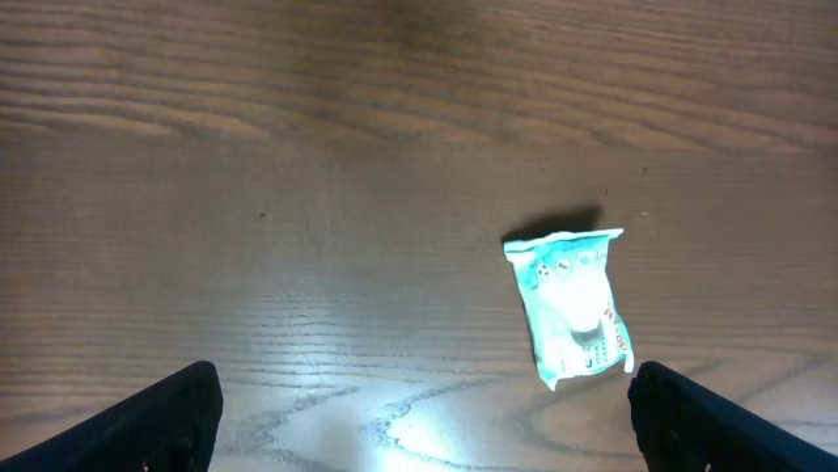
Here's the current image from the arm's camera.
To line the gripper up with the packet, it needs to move 4.7in to the right.
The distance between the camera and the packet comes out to 12.6in.
